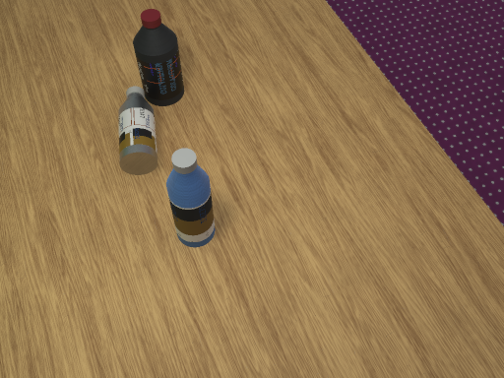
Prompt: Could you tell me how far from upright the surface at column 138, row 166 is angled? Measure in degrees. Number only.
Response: 0

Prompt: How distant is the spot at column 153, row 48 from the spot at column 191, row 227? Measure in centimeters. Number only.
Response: 30

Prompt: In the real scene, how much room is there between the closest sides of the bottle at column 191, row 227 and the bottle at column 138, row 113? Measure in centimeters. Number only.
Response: 9

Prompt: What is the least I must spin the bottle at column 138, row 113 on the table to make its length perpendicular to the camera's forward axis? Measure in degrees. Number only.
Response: 81

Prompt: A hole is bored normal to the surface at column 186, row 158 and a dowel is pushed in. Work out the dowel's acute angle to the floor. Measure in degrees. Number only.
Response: 90

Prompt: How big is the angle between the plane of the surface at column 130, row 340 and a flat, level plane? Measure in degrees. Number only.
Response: 0

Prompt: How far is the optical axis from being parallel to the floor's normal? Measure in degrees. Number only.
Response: 35

